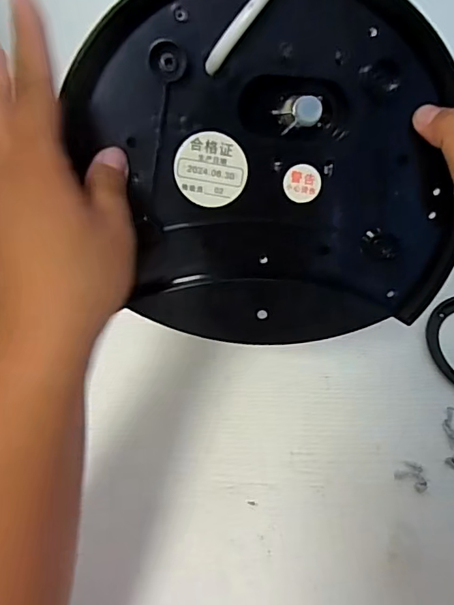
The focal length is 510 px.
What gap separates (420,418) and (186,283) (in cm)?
25.8

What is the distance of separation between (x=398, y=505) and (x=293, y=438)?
0.307 feet

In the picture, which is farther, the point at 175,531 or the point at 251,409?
the point at 251,409

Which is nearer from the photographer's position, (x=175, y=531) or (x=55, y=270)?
(x=55, y=270)

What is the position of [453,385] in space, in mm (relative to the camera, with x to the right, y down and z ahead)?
(204, 75, 443)

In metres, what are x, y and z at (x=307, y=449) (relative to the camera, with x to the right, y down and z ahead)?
(0.064, 0.117, 0.401)

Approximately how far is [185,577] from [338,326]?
0.20m

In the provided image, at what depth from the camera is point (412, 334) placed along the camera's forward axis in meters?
0.48

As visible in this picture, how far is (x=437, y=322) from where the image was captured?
1.612 ft

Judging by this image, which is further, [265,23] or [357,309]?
[357,309]

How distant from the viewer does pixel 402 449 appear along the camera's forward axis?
404 mm

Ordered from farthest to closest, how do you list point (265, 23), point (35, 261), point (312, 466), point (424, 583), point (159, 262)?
point (312, 466), point (424, 583), point (159, 262), point (265, 23), point (35, 261)

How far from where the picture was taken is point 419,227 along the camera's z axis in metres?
0.28

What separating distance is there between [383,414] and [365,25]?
30.0 cm

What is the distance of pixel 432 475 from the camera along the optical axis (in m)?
0.39

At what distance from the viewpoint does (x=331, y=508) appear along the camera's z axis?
366mm

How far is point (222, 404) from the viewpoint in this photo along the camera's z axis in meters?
0.43

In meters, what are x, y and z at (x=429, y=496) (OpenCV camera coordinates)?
(0.155, 0.148, 0.375)

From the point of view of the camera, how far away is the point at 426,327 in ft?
1.59

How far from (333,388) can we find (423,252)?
186mm

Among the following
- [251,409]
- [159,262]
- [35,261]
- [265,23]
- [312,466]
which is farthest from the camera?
[251,409]

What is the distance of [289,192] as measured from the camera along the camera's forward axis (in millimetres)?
273

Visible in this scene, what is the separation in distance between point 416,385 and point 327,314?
0.708ft
